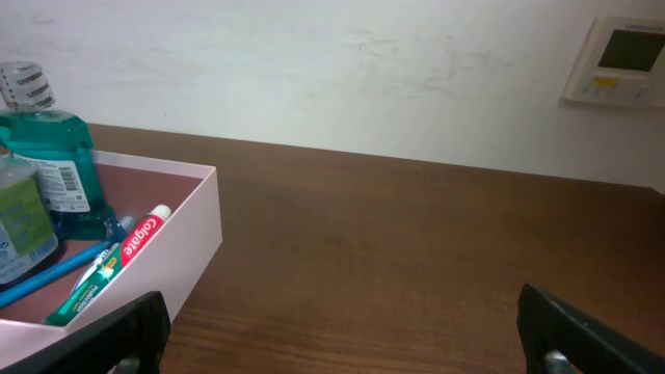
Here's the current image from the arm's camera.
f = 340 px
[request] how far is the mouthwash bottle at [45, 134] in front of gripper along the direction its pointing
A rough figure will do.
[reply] 0.21m
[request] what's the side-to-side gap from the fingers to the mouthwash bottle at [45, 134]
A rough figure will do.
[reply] Left 0.25m
